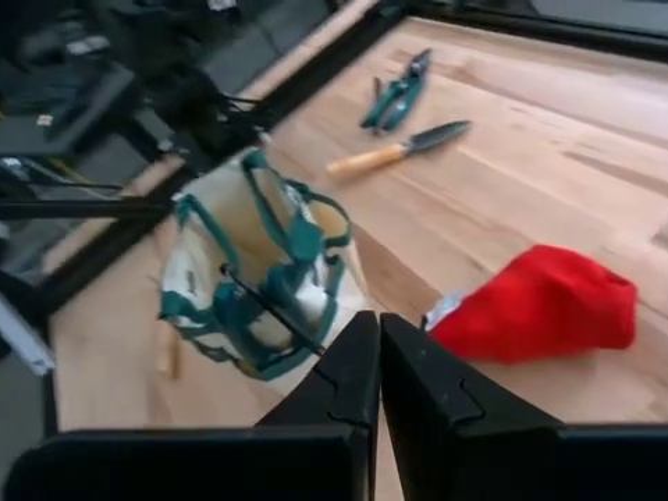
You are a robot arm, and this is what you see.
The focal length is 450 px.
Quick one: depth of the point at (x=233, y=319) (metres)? About 0.261 metres
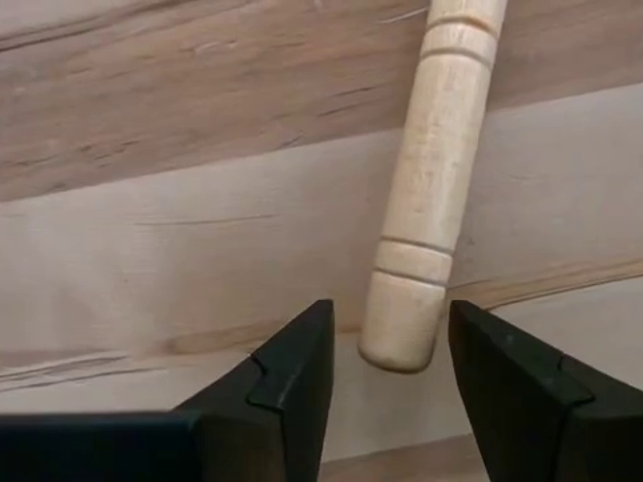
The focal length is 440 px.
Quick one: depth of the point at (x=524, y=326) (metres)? About 0.119 metres
